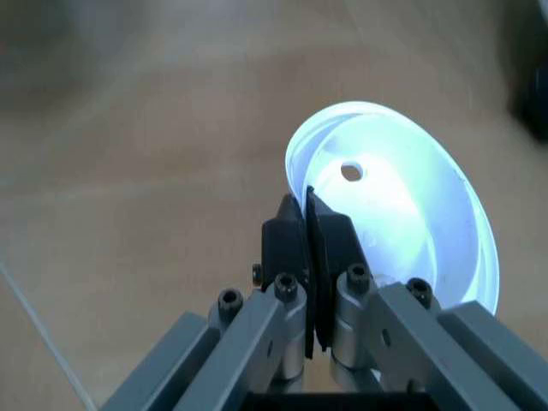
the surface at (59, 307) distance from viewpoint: 21.4 cm
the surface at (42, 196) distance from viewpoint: 26.1 cm
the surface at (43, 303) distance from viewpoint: 21.6 cm
